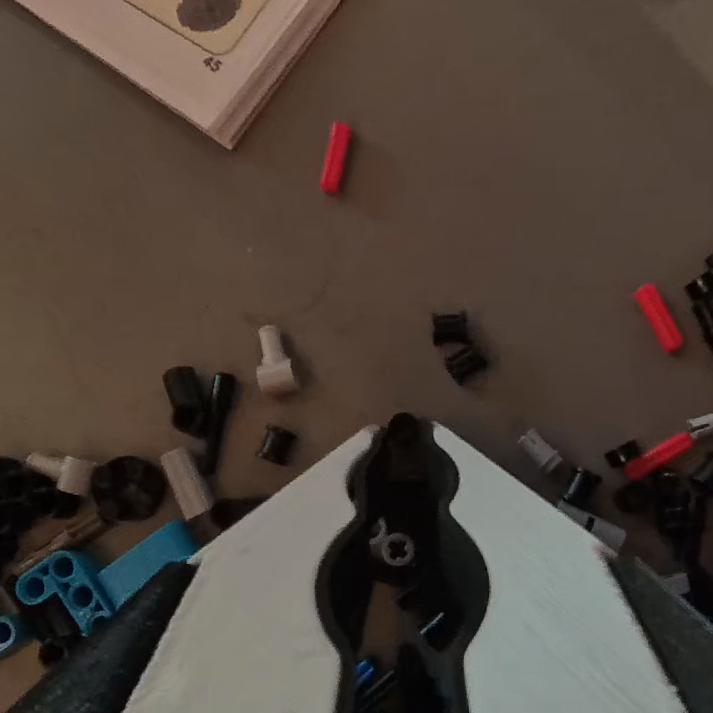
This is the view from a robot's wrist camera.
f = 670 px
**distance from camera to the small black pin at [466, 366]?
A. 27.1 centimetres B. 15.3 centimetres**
B

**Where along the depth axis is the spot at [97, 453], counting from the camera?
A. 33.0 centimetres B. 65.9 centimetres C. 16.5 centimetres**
C

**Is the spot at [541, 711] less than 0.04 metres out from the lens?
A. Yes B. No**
B

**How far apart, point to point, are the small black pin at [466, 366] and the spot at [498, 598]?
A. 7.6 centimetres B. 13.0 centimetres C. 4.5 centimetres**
A

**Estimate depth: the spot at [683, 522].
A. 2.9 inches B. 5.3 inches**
B

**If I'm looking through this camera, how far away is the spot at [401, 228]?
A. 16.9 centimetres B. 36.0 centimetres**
A

